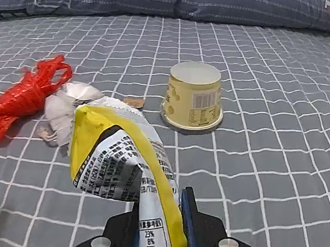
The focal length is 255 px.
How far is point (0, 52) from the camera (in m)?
0.54
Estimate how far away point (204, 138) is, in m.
0.33
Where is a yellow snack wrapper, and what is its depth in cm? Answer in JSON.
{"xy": [144, 207], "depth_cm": 8.7}
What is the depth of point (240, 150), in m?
0.32
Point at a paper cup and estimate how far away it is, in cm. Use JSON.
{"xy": [195, 100], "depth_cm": 30.5}
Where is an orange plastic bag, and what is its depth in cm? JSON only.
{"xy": [24, 100], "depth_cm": 31.5}
